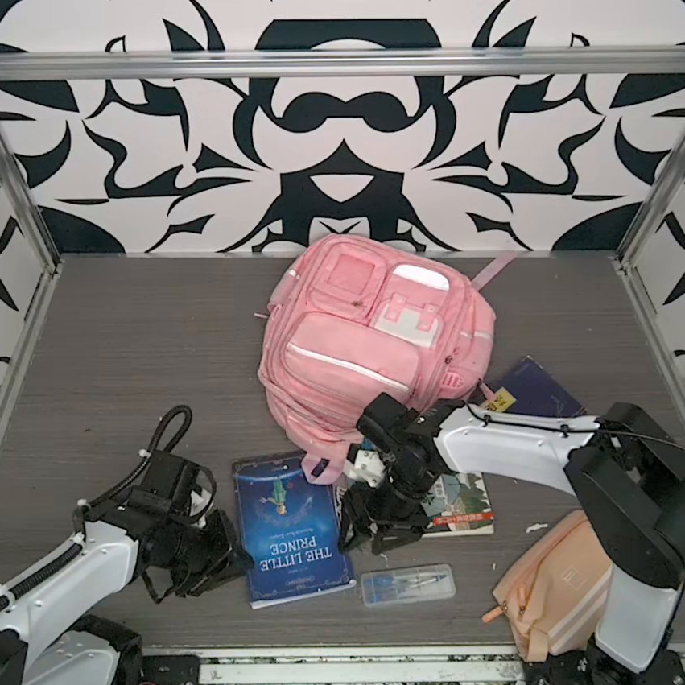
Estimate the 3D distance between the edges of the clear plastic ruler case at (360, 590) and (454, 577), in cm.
13.1
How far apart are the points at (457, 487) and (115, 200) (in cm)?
81.4
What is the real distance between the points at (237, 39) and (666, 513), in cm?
85.0
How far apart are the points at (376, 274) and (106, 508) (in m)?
0.656
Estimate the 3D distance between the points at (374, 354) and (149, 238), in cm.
55.1
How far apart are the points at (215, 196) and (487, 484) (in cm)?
71.5
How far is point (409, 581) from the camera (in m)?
0.829
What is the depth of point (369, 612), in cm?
81.3
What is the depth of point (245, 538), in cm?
87.1
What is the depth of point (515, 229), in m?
1.261
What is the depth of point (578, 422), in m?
0.553
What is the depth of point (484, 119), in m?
1.067
